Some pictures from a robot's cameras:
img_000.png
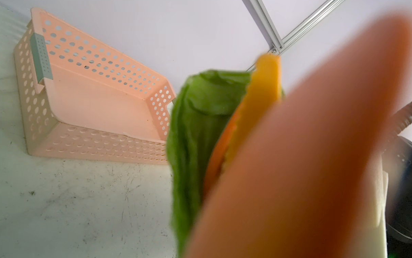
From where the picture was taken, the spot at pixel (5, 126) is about 35 centimetres away.
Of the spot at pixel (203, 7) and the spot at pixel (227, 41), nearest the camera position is the spot at pixel (203, 7).
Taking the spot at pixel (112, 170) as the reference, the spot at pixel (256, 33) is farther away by 35 centimetres.
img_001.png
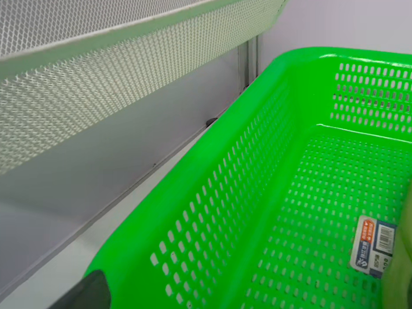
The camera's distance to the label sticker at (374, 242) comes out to 24 centimetres.
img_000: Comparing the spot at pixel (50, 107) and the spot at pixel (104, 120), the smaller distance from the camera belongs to the spot at pixel (50, 107).
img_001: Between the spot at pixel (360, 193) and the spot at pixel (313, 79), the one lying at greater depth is the spot at pixel (313, 79).
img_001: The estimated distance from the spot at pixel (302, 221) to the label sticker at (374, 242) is 6 centimetres.
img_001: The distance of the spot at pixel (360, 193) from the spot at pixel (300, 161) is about 7 centimetres.
